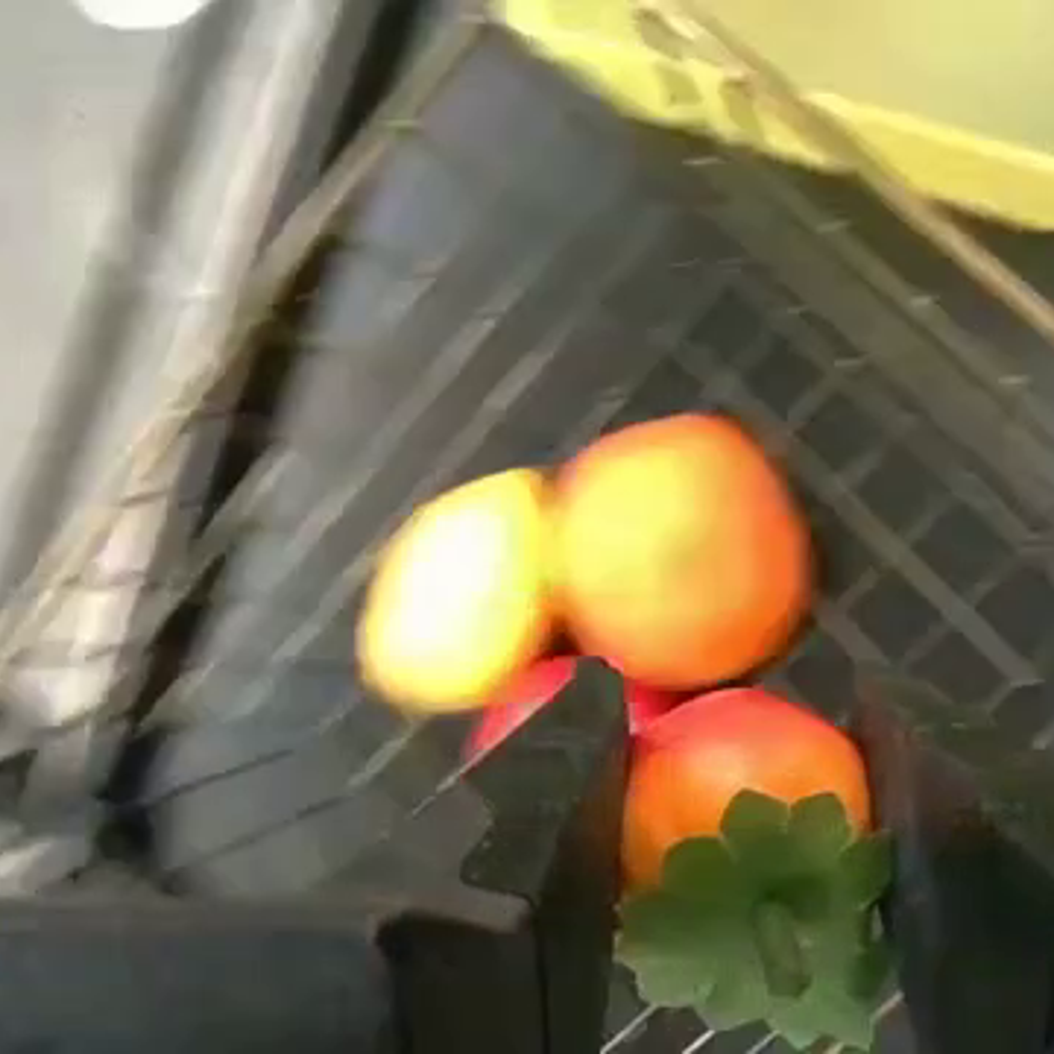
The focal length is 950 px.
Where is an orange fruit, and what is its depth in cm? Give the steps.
Position in the image: (683, 540)
Edge pixels: (563, 610), (788, 497)
Size in the image = sqrt((788 - 563)**2 + (610 - 497)**2) = 252 px
Real size ~ 6.9 cm
Distance from the camera = focal length * real size / size in the image = 950 * 6.9 / 252 = 26.0 cm
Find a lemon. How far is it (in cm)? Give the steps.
Position in the image: (455, 628)
Edge pixels: (451, 489), (457, 708)
Size in the image = sqrt((457 - 451)**2 + (708 - 489)**2) = 219 px
Real size ~ 6.7 cm
Distance from the camera = focal length * real size / size in the image = 950 * 6.7 / 219 = 29.1 cm
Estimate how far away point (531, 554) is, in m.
0.282
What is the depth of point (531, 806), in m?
0.070
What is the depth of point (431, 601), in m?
0.283
